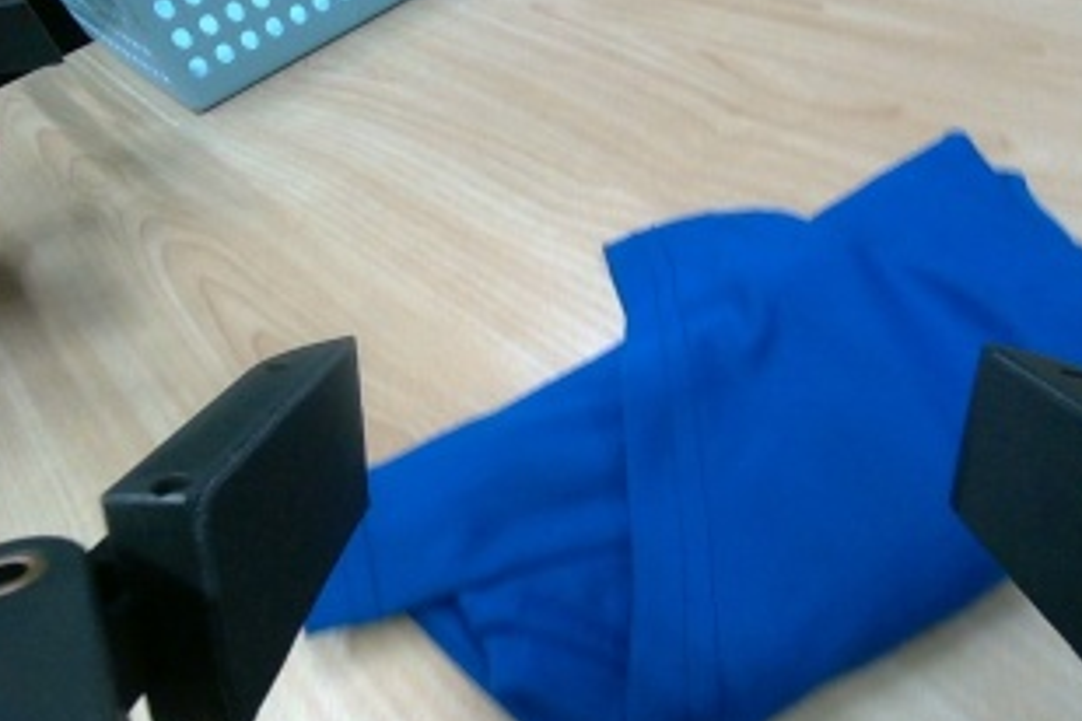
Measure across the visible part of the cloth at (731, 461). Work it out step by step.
Actual size ≈ 19.9 cm
Opposite edges: (446, 646), (1073, 241)
Apparent size = √((1073 - 446)² + (646 - 241)²) = 746 px
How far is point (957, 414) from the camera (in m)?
0.182
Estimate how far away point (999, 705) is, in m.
0.153
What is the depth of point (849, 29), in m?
0.336
